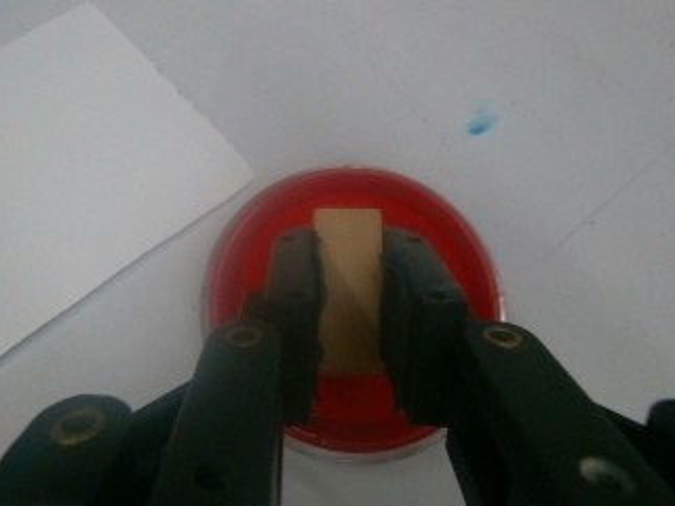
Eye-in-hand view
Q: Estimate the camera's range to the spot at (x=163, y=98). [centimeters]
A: 15.2 cm
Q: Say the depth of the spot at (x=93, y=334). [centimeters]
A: 12.4 cm
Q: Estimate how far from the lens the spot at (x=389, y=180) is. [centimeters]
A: 13.2 cm
